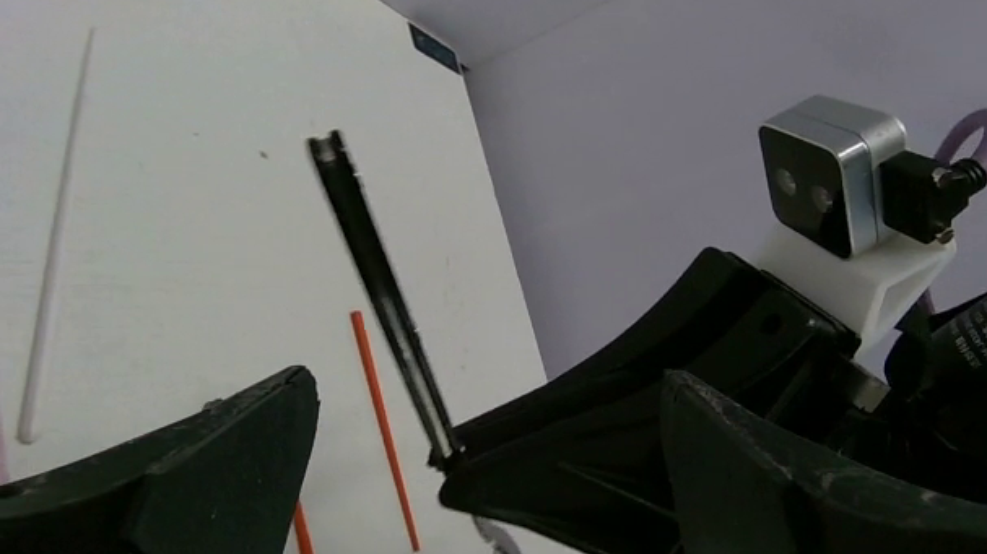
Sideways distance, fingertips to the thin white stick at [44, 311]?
left 0.212 m
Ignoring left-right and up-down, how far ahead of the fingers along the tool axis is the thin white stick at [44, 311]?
0.104 m
